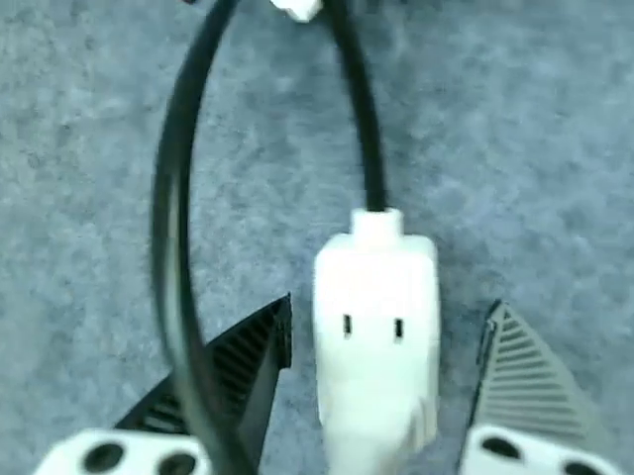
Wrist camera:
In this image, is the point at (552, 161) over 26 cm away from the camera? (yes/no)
no
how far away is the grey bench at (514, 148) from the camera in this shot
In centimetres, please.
10.7 cm
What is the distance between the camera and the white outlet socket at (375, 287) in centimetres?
10.3 cm
